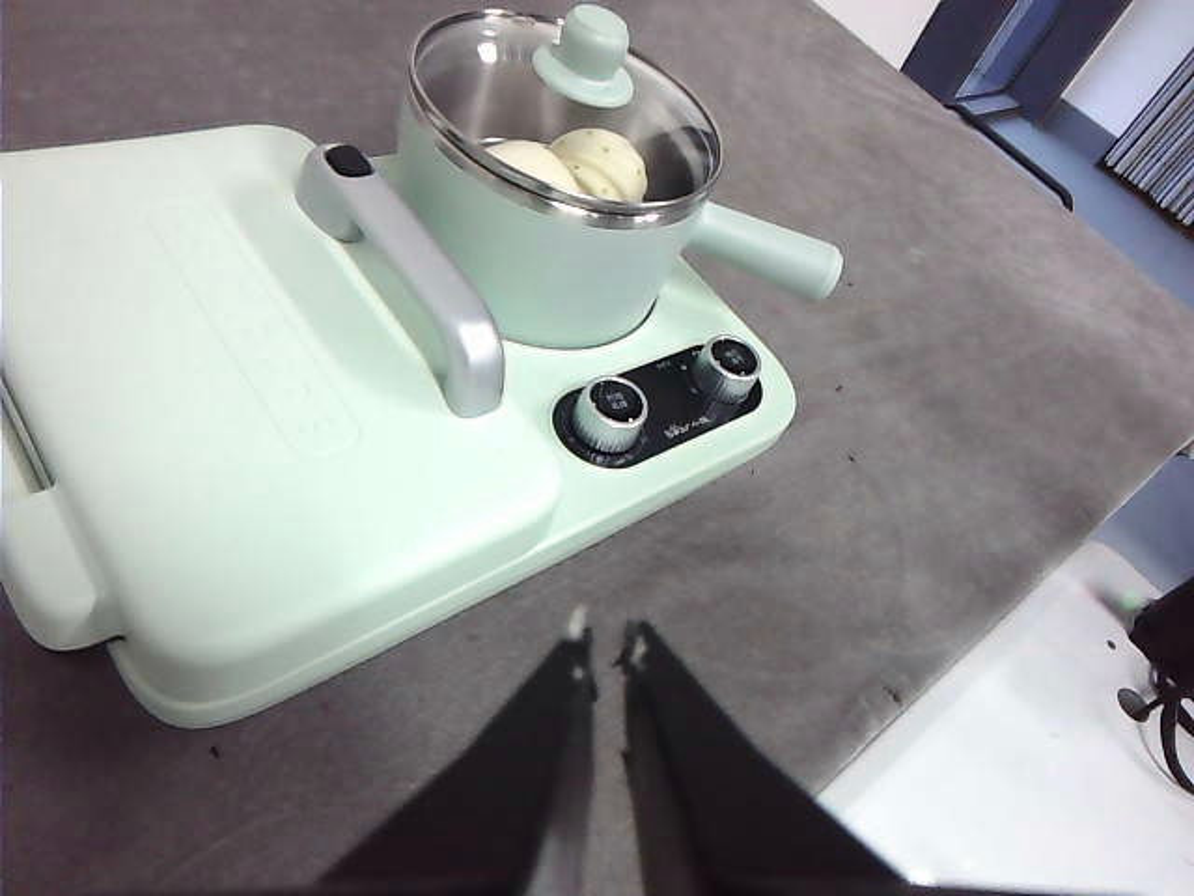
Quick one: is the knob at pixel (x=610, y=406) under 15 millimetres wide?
No.
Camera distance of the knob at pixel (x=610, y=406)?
398 millimetres.
